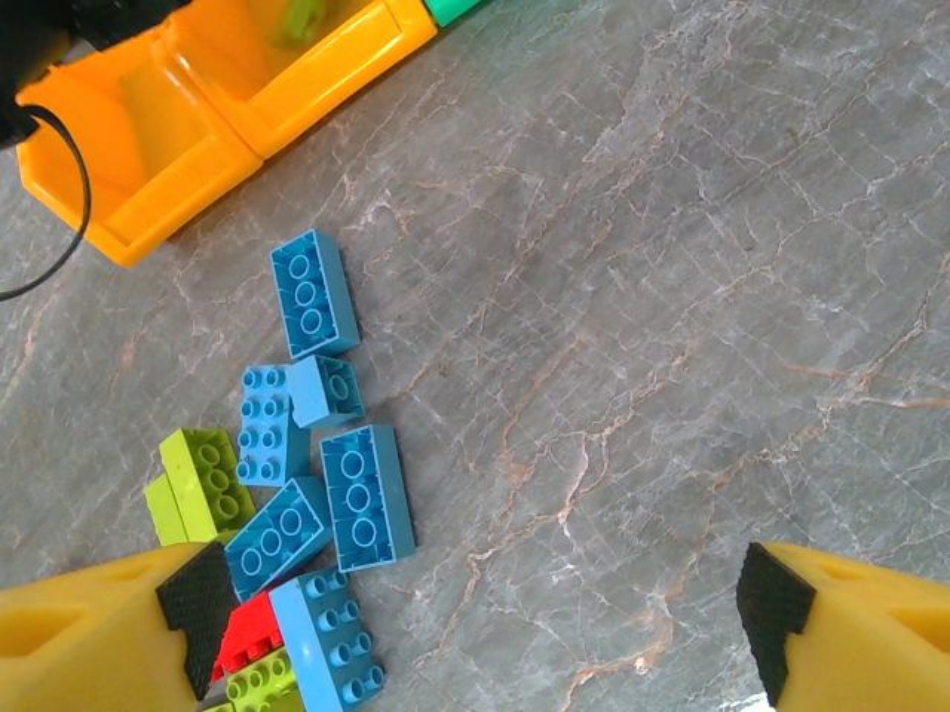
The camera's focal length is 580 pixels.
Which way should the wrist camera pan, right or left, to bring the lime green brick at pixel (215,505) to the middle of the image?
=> left
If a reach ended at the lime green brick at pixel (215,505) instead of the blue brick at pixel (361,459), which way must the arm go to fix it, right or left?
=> right
